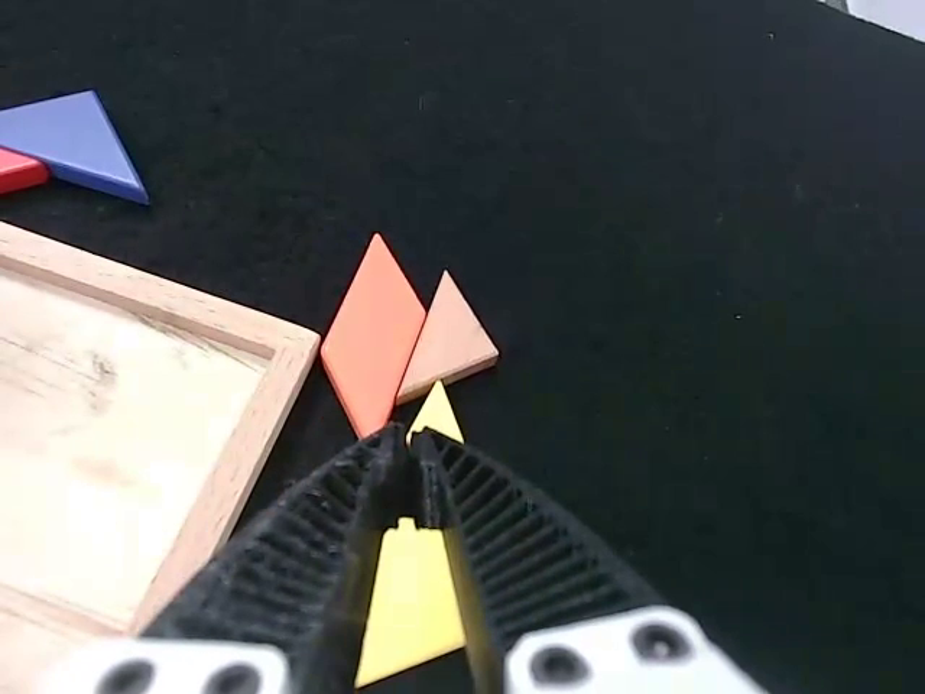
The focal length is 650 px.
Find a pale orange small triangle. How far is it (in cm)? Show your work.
Pixel: (447, 344)
Edges: (420, 336), (493, 364)
Size in pixels = √((493 - 420)² + (364 - 336)²) = 78 px
Physical size ≈ 2.3 cm
Distance from the camera = focal length × physical size / size in pixels = 650 × 2.3 / 78 = 19.2 cm
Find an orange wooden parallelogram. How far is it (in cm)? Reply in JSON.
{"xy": [372, 336], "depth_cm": 18.9}
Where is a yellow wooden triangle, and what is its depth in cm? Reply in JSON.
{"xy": [409, 607], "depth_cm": 15.8}
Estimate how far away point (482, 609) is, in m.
0.09
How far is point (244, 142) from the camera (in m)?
0.22
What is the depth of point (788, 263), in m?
0.24
